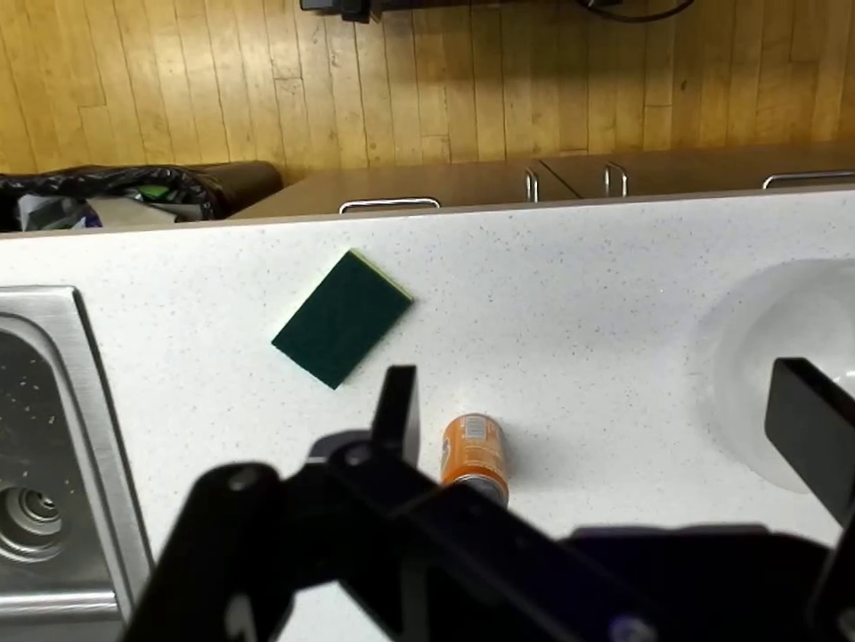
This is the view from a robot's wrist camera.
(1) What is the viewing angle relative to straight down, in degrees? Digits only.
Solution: 19
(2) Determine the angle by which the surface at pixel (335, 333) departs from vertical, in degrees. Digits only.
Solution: 86
